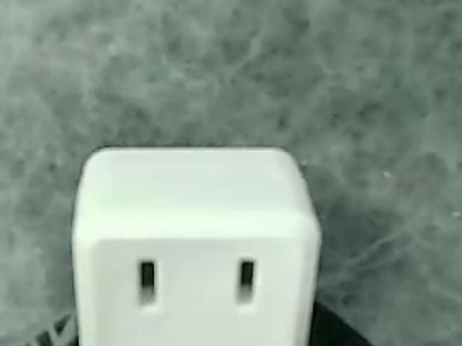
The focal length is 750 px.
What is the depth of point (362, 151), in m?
0.113
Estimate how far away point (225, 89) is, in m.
0.108
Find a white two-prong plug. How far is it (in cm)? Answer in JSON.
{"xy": [196, 243], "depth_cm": 8.9}
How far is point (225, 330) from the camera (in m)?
0.095
